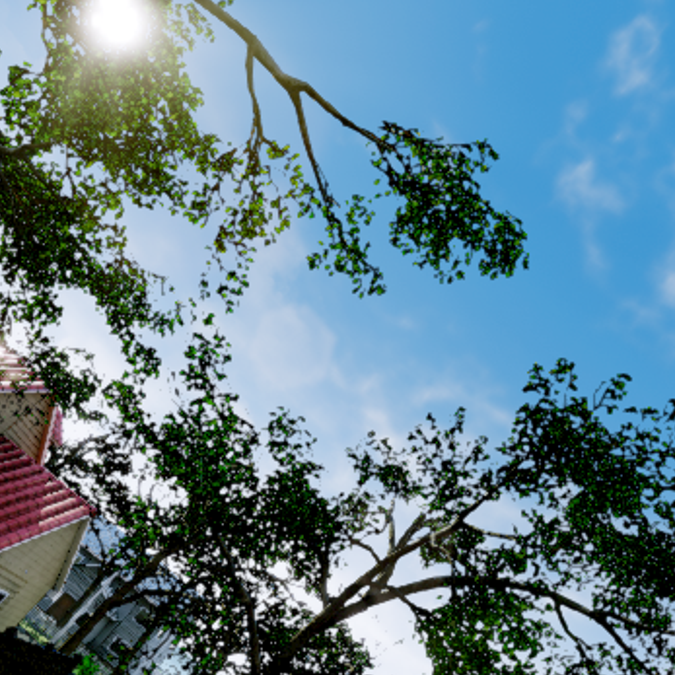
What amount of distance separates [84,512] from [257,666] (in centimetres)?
1380

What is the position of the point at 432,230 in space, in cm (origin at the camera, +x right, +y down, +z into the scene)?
(308, -323, 2083)

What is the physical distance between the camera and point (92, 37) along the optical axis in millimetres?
17732

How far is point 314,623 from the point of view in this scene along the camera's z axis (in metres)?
13.4

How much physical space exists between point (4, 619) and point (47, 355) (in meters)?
13.0

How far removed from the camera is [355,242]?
2088 cm

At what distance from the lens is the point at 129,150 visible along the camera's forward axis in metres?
13.3

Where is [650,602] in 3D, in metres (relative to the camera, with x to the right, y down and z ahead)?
(12.94, 11.00, 24.22)

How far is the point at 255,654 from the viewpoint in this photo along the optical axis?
1217 centimetres

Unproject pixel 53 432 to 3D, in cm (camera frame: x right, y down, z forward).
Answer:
(-1319, 462, 2859)

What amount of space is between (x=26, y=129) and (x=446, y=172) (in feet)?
40.3

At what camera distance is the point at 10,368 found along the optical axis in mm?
25482

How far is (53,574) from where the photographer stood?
24.2 m

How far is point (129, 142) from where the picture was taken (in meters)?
12.5

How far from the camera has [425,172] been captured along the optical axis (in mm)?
19193

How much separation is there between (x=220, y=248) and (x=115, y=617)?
1686 inches
